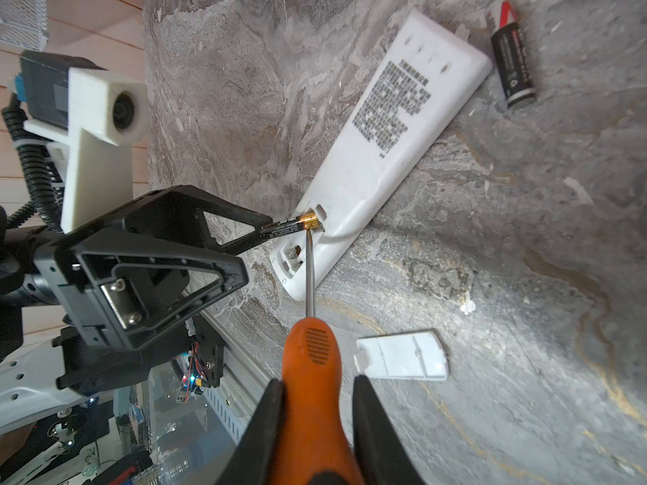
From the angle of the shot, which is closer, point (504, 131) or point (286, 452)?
point (286, 452)

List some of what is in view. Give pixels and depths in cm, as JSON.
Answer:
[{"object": "cover", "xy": [402, 357], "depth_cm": 17.1}, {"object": "loose battery", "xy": [513, 69], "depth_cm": 11.5}, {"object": "orange screwdriver", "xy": [311, 357], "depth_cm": 9.6}]

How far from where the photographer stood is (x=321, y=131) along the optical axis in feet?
0.66

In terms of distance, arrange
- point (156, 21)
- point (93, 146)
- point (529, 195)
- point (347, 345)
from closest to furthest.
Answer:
point (529, 195), point (93, 146), point (347, 345), point (156, 21)

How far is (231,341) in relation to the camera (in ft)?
1.12

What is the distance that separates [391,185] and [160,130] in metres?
0.47

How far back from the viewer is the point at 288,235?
211mm

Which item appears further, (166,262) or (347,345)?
(347,345)

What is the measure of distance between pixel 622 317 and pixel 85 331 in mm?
253

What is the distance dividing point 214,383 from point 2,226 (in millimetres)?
283

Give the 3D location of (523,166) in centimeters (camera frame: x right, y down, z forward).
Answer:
(8.8, -3.2, 12.2)

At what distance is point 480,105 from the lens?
0.13m

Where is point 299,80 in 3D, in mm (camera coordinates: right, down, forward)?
(-20, -121, 212)

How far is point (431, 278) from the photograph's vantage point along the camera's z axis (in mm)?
156

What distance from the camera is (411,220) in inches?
6.30

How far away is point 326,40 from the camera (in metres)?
0.19

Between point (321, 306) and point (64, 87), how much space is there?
196mm

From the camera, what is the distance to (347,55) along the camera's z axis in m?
0.18
